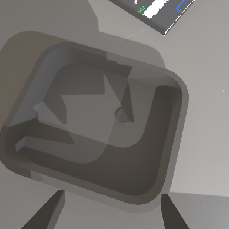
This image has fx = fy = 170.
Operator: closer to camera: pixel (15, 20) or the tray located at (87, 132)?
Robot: the tray located at (87, 132)
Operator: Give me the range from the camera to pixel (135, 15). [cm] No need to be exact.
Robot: about 22 centimeters
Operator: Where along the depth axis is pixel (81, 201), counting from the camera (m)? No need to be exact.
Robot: about 0.17 meters
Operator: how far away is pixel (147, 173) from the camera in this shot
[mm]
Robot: about 176 millimeters
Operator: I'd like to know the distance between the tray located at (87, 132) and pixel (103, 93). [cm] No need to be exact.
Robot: about 5 centimeters
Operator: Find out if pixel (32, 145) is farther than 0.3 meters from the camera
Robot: no
